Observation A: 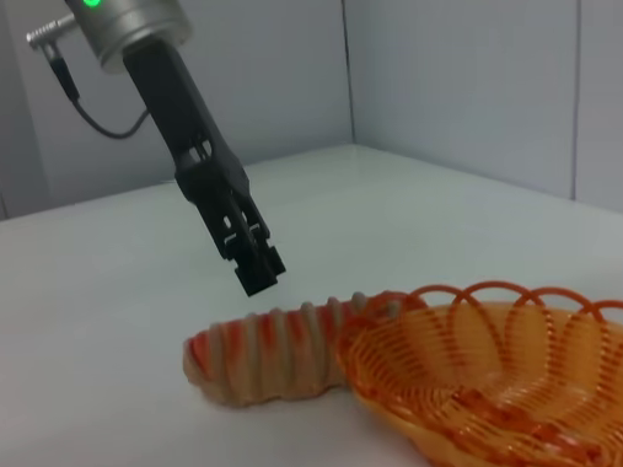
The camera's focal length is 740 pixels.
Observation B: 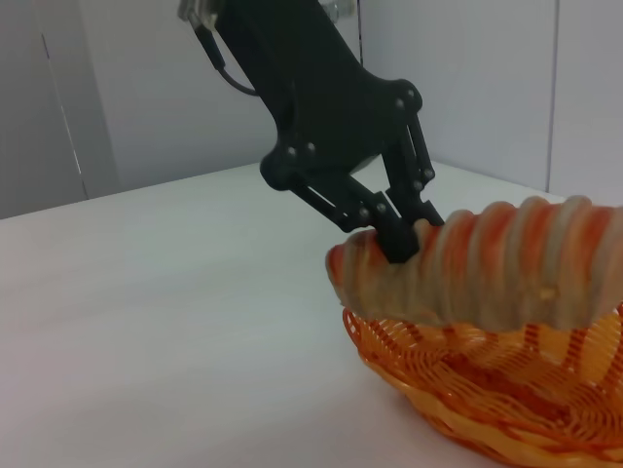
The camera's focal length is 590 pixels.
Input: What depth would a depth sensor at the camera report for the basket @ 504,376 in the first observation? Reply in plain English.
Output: Looks like 15.5 inches.
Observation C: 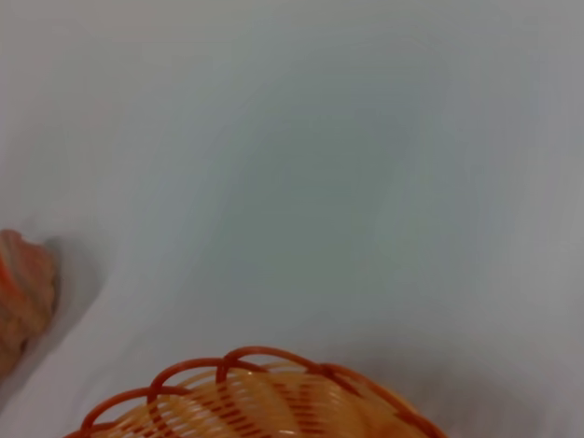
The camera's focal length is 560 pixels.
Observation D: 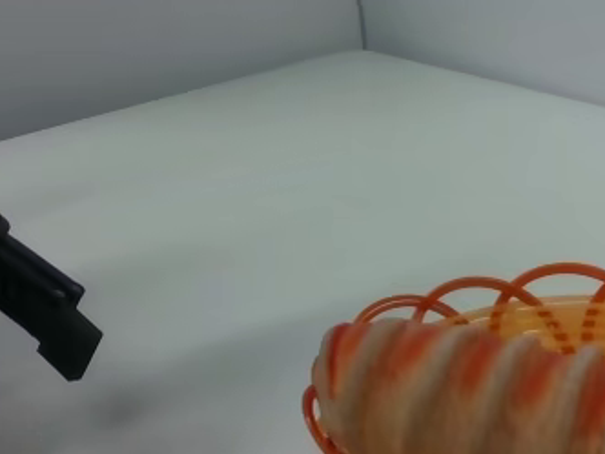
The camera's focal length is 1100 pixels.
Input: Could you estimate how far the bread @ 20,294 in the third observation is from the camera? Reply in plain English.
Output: 11.2 inches from the camera.
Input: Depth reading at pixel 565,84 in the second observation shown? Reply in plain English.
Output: Approximately 24.0 inches.
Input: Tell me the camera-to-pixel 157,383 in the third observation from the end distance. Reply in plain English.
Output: Roughly 15.3 inches.
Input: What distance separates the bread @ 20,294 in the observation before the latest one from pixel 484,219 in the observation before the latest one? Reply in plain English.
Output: Approximately 8.8 inches.
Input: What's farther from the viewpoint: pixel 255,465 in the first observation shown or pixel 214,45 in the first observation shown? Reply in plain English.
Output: Probably pixel 214,45 in the first observation shown.
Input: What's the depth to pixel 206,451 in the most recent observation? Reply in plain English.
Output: 15.9 inches.
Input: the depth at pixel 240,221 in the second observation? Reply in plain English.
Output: 26.8 inches or so.
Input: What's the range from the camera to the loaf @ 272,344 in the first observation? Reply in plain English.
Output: 15.8 inches or so.
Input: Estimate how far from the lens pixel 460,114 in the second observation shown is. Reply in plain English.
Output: Roughly 30.4 inches from the viewpoint.
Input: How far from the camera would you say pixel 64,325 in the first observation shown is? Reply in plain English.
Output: It's 21.9 inches away.
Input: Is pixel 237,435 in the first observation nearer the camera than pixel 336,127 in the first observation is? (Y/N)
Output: Y.
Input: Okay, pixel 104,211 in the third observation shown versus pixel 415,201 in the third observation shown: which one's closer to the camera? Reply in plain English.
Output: Pixel 415,201 in the third observation shown sits closer.
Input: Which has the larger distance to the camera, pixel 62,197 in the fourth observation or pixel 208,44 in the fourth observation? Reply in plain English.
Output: That's pixel 208,44 in the fourth observation.
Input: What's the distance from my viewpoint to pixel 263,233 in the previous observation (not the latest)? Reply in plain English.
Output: 11.0 inches.
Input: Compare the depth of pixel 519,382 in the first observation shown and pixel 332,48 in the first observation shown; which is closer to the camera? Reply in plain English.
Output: Pixel 519,382 in the first observation shown is closest.
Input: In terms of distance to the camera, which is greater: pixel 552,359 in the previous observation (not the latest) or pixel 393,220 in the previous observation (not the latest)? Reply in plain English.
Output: Pixel 393,220 in the previous observation (not the latest) is the more distant one.
